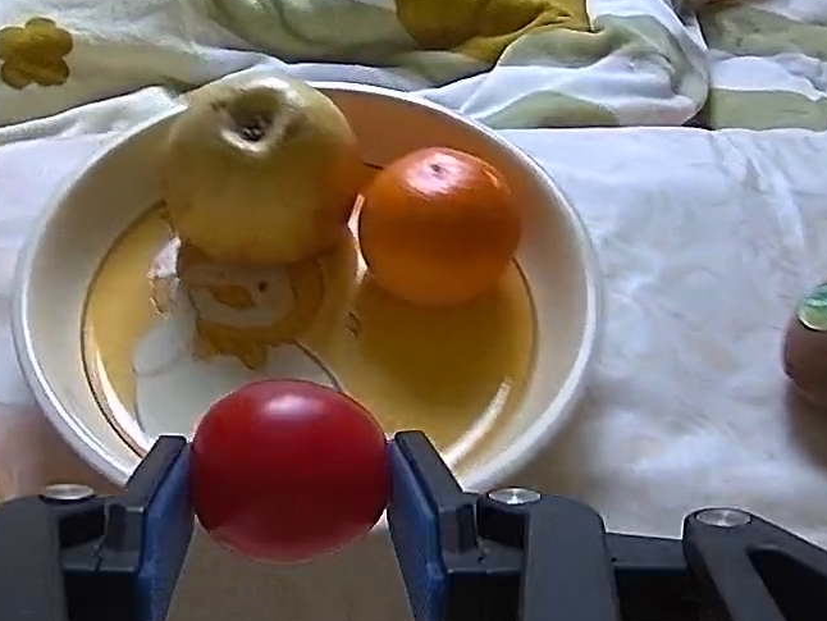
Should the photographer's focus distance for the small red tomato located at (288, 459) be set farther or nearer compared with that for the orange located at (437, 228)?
nearer
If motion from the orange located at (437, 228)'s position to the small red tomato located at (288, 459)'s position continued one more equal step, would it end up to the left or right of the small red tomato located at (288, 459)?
left
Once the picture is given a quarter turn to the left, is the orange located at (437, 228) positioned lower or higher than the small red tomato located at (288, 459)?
higher
